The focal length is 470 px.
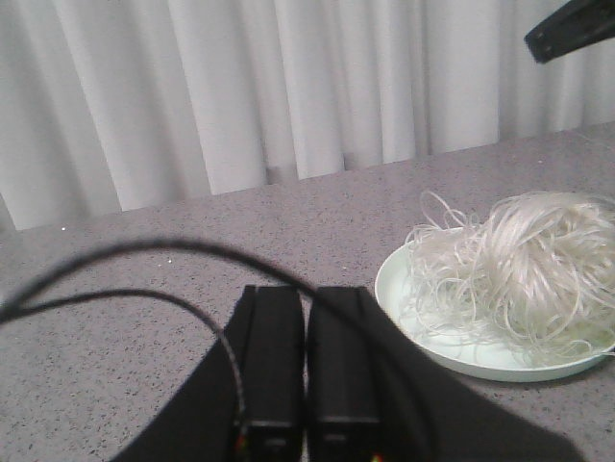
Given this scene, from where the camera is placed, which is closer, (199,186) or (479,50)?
(479,50)

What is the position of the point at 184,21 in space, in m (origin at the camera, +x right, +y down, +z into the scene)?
(-0.153, -0.233, 0.590)

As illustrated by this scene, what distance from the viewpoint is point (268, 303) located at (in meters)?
0.106

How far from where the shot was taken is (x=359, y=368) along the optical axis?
0.088 meters

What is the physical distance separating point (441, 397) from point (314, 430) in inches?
0.87

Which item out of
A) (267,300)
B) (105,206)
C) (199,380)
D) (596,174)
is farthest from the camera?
(105,206)

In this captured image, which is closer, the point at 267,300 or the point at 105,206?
the point at 267,300

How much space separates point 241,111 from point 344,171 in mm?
174

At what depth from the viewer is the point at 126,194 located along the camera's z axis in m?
0.682

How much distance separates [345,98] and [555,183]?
0.303 meters

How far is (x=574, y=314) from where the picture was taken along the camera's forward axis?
301 millimetres

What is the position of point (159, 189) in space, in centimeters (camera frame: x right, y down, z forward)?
(-22.1, -3.0, 69.8)

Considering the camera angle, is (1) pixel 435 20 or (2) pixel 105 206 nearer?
(1) pixel 435 20

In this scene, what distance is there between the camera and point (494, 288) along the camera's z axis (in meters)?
0.328

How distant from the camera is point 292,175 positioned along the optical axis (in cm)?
73.1

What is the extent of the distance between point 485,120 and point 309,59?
0.276 meters

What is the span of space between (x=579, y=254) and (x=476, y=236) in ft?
0.220

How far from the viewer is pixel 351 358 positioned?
91 millimetres

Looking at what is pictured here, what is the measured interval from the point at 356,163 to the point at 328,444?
26.65 inches

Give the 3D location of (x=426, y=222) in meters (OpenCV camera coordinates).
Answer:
(0.130, 0.015, 0.522)

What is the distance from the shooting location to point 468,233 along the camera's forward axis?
0.360m

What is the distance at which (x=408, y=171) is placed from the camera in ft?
2.184

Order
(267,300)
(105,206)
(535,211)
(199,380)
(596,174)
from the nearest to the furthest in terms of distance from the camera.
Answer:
1. (199,380)
2. (267,300)
3. (535,211)
4. (596,174)
5. (105,206)
